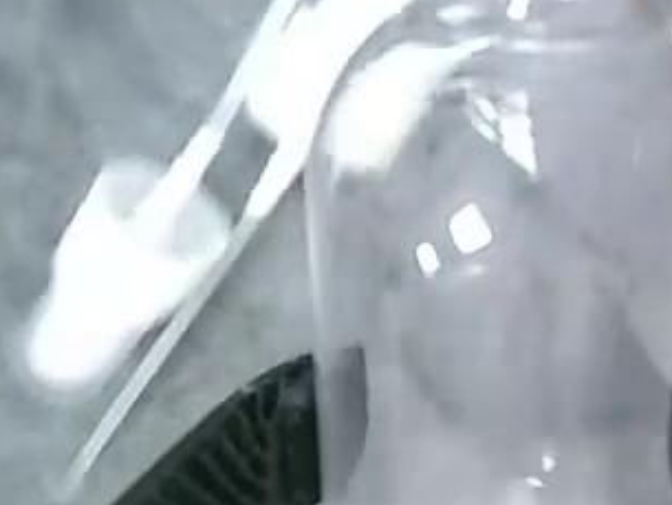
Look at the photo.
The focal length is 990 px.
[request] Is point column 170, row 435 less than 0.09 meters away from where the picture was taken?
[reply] no
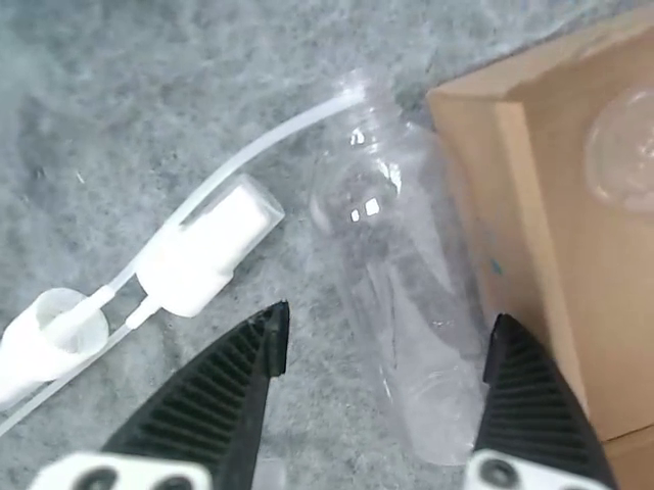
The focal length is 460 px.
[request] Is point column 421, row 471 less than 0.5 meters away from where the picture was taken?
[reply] yes
